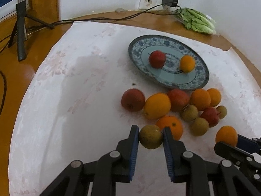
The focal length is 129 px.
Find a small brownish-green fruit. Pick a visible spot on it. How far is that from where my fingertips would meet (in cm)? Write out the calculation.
Where the fingertips would meet: pixel (149, 130), depth ≈ 13.1 cm
Small brownish-green fruit: pixel (150, 136), depth ≈ 10.7 cm
Ahead = object depth - fingertip depth = 10.7 - 13.1 = -2.4 cm
Right of the fingertips ≈ 0.1 cm
Down from the fingertips ≈ -0.1 cm
Distance = √(ahead² + right² + down²) = √((-2.4)² + 0.1² + (-0.1)²) = 2.4 cm
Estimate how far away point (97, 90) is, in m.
0.180
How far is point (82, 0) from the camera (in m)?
0.296
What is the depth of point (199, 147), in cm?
16.7
